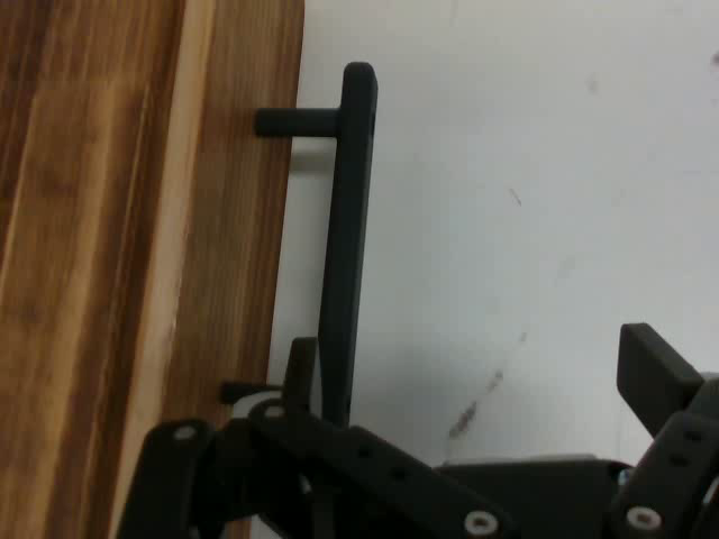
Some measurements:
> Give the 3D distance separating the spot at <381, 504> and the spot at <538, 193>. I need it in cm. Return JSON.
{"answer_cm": 26.0}
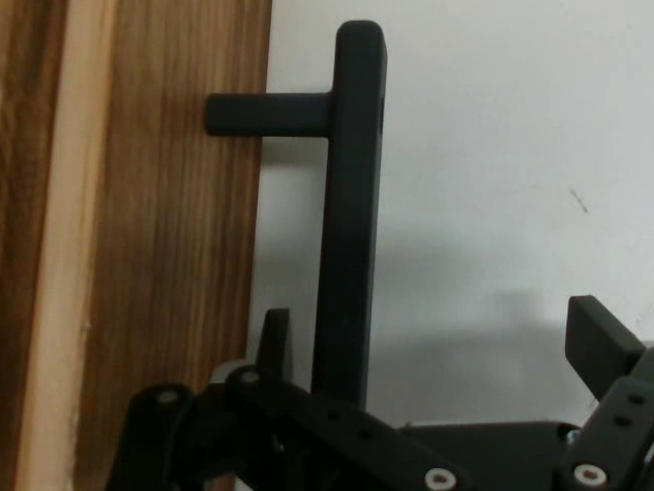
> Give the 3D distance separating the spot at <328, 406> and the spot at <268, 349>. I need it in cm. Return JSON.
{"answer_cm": 4.1}
